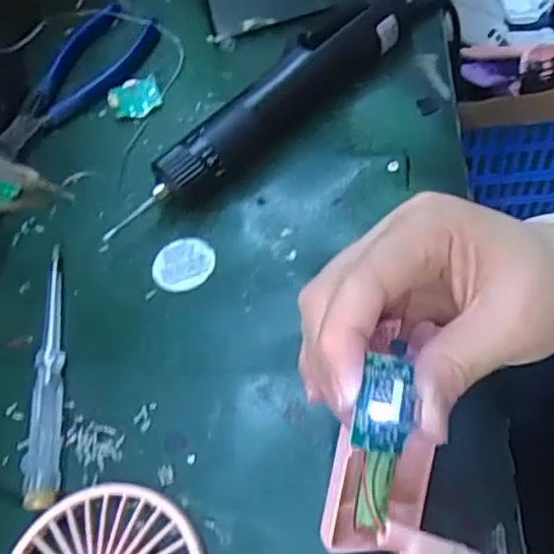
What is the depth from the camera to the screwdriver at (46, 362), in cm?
32.2
